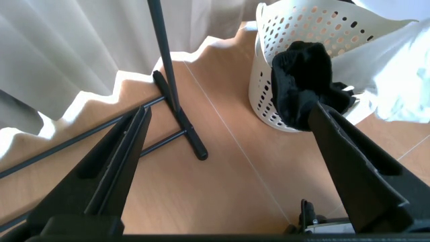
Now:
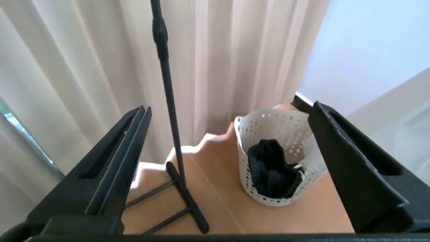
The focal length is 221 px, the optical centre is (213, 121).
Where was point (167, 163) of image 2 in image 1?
[154, 72]
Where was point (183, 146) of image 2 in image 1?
[175, 52]
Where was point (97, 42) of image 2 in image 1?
out of view
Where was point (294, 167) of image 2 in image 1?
[344, 89]
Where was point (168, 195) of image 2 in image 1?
[156, 113]
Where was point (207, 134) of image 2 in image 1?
[208, 37]
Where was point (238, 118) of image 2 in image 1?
[262, 7]
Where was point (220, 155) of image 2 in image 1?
[225, 66]
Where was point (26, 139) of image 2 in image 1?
out of view
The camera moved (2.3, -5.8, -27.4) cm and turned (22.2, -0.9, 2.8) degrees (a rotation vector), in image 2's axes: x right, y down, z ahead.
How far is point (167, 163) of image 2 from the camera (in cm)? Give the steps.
Same point in image 1: (154, 72)
Lens distortion: small
Corrected for the turn = (154, 72) rotated by (-22.2, 0.9, -2.8) degrees = (158, 162)
Parallax in x = 158 - 167 = -9 px, too small to triangulate
Estimated depth ≈ 117.1 cm
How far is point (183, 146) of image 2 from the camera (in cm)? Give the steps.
Same point in image 1: (175, 52)
Lens distortion: small
Corrected for the turn = (175, 52) rotated by (-22.2, 0.9, -2.8) degrees = (179, 142)
Parallax in x = 179 - 183 = -4 px, too small to triangulate
Estimated depth ≈ 123.2 cm
